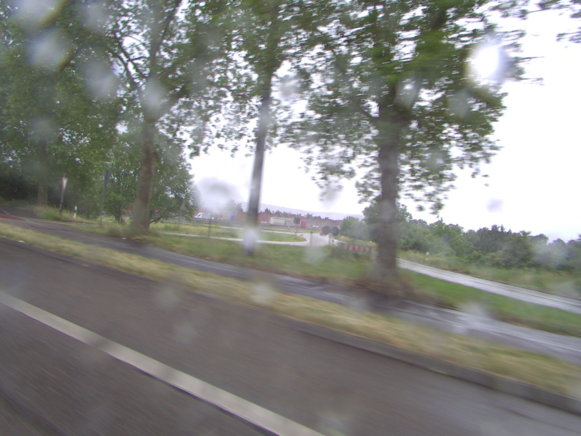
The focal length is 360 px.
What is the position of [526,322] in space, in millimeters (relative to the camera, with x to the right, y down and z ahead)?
(5441, 2326, 8206)

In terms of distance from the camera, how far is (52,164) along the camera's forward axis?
96.1 ft

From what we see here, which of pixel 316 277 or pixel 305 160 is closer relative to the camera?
pixel 316 277

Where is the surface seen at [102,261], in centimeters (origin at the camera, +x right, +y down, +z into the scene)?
(-438, 97, 832)

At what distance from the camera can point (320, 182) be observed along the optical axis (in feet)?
47.7

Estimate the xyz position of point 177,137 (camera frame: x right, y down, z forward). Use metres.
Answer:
(-5.59, -3.84, 17.91)

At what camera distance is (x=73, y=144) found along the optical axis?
97.9 ft

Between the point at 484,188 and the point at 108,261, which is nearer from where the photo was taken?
the point at 108,261

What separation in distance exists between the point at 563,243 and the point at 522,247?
11.5 feet

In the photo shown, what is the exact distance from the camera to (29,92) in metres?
15.3

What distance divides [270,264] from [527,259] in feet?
92.0

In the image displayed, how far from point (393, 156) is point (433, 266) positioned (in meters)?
22.7

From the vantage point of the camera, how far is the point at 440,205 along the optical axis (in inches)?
483

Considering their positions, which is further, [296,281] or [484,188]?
[484,188]

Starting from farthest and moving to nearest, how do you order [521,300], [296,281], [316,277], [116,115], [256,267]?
1. [116,115]
2. [521,300]
3. [256,267]
4. [316,277]
5. [296,281]

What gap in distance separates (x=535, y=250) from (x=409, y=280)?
2808 cm

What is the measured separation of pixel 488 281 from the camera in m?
22.9

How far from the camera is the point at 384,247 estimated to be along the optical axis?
981cm

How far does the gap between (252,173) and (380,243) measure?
6.67 metres

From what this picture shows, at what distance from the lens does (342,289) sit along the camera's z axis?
9.34 metres

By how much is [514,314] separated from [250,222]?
9455mm

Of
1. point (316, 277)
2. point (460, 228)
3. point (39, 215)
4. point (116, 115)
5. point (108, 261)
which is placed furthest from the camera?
point (460, 228)

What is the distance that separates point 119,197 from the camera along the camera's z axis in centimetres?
6558
